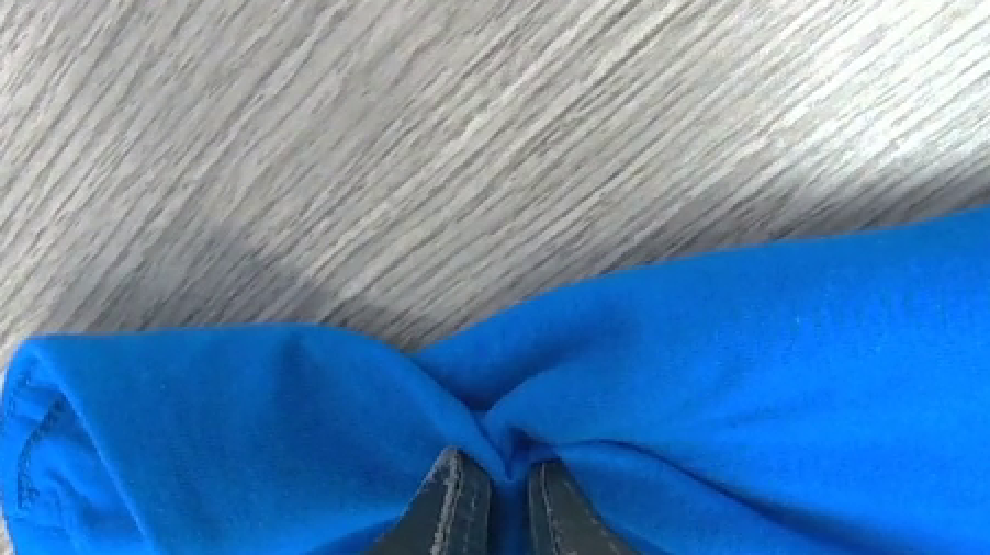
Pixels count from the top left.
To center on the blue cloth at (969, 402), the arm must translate right.
